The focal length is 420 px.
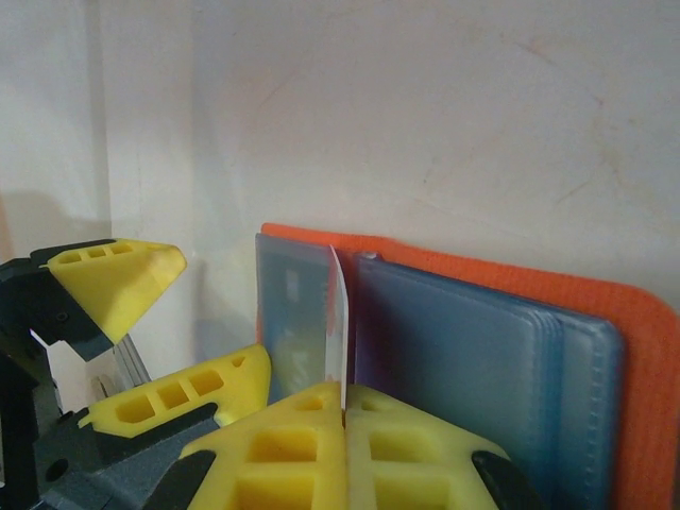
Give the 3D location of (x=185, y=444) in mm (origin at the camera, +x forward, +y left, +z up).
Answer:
(126, 46, -58)

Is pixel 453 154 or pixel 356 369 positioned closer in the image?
pixel 453 154

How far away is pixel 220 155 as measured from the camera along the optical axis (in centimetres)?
21.1

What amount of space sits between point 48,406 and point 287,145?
0.475ft

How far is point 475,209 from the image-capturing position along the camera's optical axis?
91mm

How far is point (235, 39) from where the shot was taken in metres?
0.186

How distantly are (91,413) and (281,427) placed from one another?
88 mm

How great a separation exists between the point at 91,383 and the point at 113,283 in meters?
0.522

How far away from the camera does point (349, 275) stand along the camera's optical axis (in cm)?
12.2

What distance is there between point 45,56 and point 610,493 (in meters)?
0.672

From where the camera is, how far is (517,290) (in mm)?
83

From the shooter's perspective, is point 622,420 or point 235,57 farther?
point 235,57

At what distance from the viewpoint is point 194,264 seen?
0.263 m

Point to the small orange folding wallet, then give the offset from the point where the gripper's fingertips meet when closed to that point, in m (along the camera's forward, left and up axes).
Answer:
(638,352), offset (-0.029, -0.046, 0.018)

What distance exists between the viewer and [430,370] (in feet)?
0.314

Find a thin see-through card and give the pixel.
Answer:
[337, 320]

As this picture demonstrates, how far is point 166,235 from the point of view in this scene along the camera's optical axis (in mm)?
317

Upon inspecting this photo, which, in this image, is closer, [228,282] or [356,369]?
[356,369]

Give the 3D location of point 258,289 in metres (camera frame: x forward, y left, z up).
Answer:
(0.171, 0.032, -0.014)
